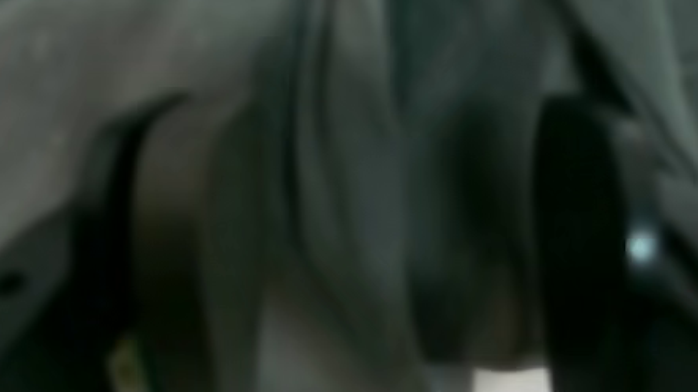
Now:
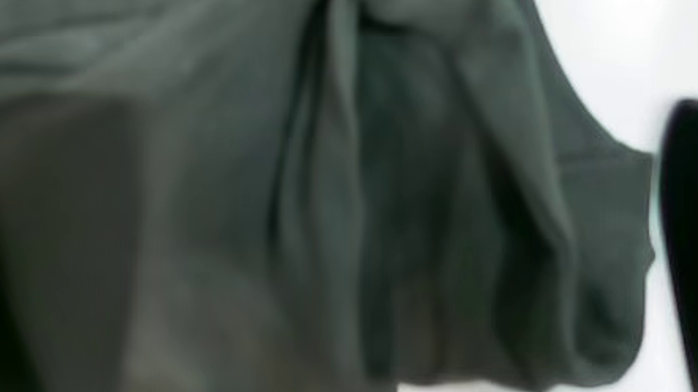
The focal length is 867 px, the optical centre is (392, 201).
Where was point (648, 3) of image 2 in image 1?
out of view
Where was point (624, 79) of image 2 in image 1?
out of view
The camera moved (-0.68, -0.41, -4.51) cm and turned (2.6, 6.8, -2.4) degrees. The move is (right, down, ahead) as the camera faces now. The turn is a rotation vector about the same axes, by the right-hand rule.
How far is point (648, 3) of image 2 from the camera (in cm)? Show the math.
In image 1: out of view, so can't triangulate
Depth by eye ≈ 20.0 cm
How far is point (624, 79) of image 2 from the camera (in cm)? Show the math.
In image 1: out of view, so can't triangulate
Depth by eye ≈ 20.0 cm
